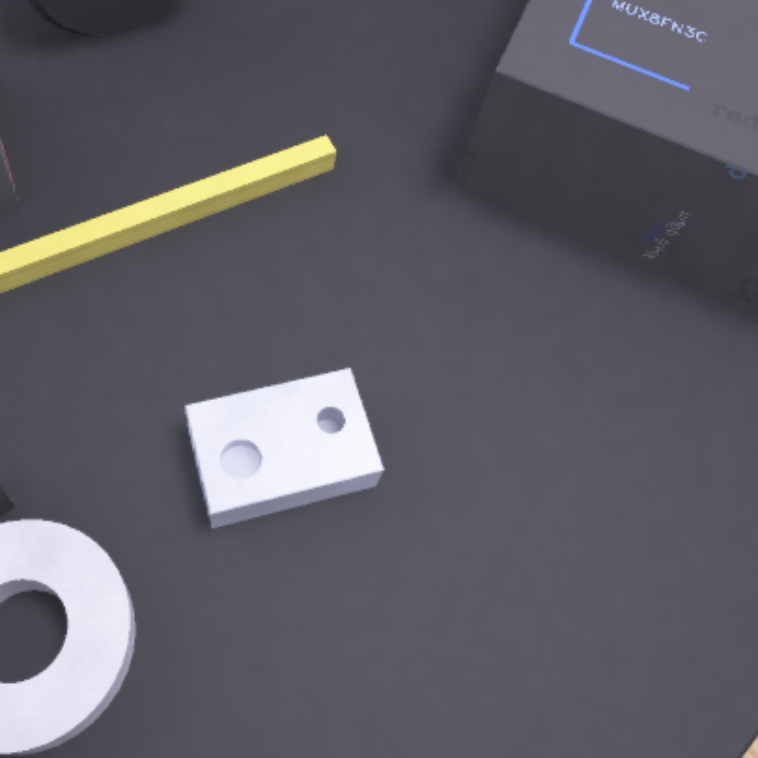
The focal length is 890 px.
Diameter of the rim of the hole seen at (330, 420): 0.4 in
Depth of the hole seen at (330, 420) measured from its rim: 0.5 in
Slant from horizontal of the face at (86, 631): 0 degrees
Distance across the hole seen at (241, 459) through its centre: 0.6 in
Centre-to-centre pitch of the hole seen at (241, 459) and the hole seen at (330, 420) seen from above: 1.4 in
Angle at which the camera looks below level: 65 degrees
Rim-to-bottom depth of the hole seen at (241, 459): 0.3 in
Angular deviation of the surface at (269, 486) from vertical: 89 degrees
